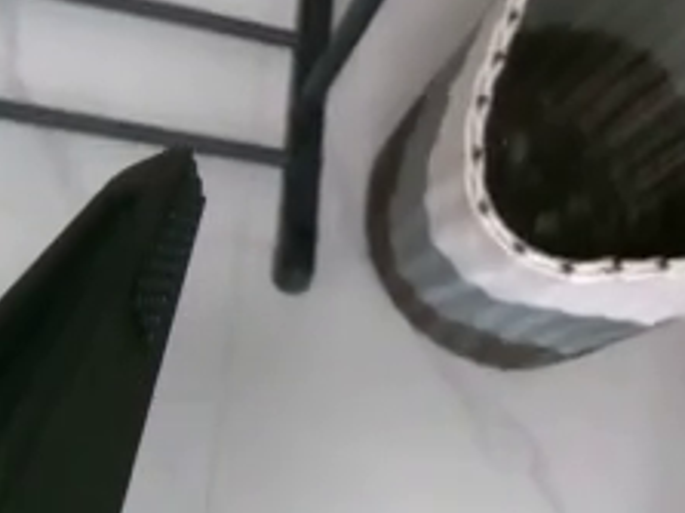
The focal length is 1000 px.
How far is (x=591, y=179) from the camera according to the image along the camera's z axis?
1117mm

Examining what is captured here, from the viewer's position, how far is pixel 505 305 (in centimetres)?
77.7

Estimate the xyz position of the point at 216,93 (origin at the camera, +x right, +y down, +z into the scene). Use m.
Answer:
(-0.127, -0.171, 1.061)

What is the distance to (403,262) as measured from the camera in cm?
87.4

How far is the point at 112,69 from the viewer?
3.405 feet

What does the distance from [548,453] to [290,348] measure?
0.968 ft

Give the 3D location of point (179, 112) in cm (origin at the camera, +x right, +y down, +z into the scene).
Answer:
(-16.2, -14.9, 104.2)

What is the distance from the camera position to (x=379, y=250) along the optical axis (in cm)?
103.0

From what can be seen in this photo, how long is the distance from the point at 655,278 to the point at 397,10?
63.0 centimetres

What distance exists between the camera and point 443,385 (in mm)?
1030

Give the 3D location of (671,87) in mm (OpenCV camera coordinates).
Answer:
(360, -185, 1041)

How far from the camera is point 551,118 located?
1.112 metres

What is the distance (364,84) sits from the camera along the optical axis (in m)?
1.110

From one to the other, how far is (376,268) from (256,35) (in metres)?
0.284

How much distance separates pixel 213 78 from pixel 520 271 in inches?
21.01

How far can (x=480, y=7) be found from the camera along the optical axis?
3.901ft
